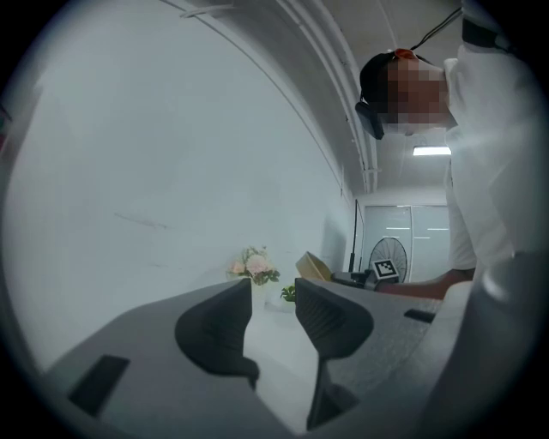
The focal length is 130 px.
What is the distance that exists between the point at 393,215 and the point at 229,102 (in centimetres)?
376.8

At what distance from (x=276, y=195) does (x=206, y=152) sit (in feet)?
1.39

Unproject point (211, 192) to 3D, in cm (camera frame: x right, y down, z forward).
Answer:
(-23.1, -8.8, 44.5)

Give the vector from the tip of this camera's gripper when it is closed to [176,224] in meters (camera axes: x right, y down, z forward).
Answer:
(-0.319, -0.028, 0.243)

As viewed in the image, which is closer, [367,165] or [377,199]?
[367,165]

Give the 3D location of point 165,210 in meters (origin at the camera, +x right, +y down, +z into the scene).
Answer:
(-0.333, -0.018, 0.326)

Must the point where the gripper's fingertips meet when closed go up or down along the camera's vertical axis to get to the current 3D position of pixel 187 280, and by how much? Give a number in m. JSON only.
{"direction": "down", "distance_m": 0.168}

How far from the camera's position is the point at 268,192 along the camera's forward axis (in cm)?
67.2

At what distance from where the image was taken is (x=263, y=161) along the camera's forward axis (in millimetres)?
648

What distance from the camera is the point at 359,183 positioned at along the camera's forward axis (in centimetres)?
325.0

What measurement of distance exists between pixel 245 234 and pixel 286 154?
58.9cm

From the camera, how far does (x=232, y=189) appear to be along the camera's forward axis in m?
0.51

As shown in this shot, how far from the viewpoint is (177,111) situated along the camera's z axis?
1.042ft

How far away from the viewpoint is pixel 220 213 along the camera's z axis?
474mm

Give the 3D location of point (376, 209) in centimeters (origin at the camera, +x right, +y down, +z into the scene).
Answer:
(263.4, -17.3, 282.1)

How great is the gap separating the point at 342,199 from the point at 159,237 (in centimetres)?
238.2

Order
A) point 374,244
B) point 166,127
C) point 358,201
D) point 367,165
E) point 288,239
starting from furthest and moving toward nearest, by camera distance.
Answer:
point 358,201
point 374,244
point 367,165
point 288,239
point 166,127

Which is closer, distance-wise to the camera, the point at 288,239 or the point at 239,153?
the point at 239,153

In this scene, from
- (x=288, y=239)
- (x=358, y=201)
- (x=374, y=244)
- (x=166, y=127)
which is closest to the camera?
(x=166, y=127)

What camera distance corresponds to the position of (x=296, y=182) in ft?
2.93

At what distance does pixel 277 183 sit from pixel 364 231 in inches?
124.50

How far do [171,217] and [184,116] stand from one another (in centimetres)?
36.6

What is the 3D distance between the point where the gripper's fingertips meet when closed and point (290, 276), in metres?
0.82

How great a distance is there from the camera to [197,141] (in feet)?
1.28

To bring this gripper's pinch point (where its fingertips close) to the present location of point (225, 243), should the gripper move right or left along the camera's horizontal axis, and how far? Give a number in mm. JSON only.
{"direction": "left", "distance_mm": 201}

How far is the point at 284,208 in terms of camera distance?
0.78 meters

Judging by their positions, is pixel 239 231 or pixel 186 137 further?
pixel 239 231
